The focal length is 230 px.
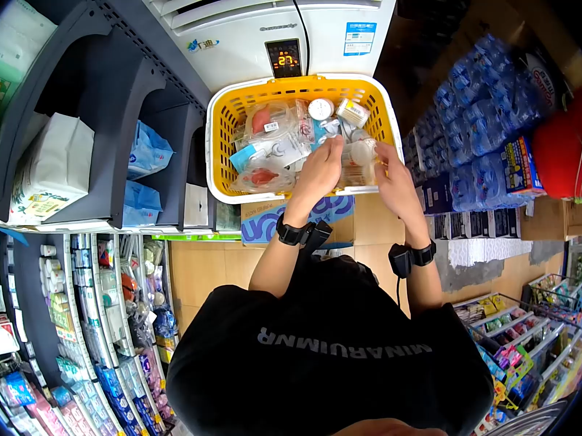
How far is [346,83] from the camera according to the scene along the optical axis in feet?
1.554

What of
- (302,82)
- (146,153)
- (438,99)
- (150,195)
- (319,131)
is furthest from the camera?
(438,99)

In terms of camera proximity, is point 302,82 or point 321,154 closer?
point 321,154

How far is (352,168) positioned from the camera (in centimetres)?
53.3

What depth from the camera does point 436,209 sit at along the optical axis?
108.7cm

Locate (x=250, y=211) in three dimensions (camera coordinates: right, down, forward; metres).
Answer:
(-0.145, -0.023, 0.793)

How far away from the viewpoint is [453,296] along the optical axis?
1520mm

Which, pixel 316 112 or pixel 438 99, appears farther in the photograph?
pixel 438 99

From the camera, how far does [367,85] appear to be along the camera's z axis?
46.8 centimetres

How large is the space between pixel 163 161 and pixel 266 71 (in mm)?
313

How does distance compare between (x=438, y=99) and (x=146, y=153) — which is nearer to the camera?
(x=146, y=153)

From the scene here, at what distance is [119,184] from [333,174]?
32.6 cm

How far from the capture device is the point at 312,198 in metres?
0.365

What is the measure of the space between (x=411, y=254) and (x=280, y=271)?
24.7 cm

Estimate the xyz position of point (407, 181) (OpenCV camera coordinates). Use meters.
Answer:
(0.201, -0.061, 0.347)

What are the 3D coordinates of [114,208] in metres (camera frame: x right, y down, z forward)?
(-0.231, -0.012, 0.230)

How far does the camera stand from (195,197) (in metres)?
0.548

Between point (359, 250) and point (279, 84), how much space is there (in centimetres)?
137.2

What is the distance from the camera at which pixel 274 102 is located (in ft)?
1.726

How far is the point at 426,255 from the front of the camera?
346 mm

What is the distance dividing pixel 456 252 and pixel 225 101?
2088 mm

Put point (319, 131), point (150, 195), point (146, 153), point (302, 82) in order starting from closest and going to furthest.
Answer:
1. point (146, 153)
2. point (150, 195)
3. point (302, 82)
4. point (319, 131)

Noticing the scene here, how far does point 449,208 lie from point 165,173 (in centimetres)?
118.1
